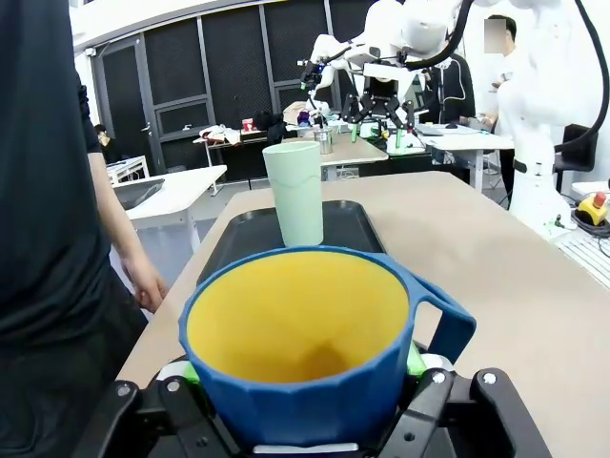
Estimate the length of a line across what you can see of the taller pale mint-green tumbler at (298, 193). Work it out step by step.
Physical span ≈ 7.2 cm
Edge pixels: (273, 197), (321, 191)
Span in the image = √((321 − 273)² + (197 − 191)²) = 48 px
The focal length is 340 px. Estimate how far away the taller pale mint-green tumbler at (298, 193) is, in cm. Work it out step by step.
Depth = focal length × physical span ÷ span in the image = 340 × 7.2 ÷ 48 = 51.0 cm
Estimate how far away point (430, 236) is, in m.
0.536
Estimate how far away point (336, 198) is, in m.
0.767
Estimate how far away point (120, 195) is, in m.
1.087
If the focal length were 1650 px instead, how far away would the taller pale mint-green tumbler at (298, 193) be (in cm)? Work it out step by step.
Depth = focal length × physical span ÷ span in the image = 1650 × 7.2 ÷ 48 = 247.5 cm
